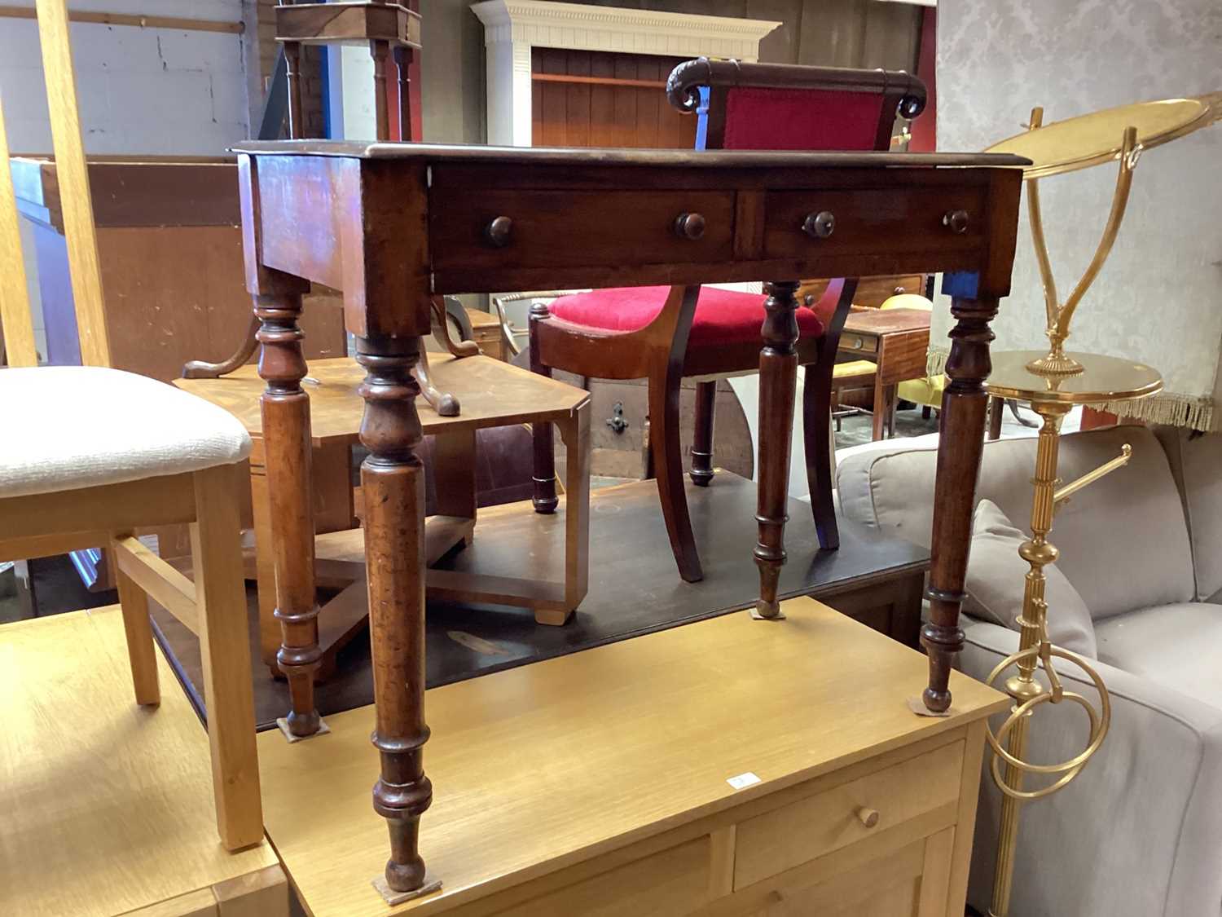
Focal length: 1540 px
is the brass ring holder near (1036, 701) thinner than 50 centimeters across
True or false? True
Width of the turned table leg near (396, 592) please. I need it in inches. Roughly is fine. 2 inches
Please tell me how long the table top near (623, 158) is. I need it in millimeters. 879 millimeters
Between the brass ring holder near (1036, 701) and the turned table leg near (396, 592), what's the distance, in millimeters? 1119 millimeters
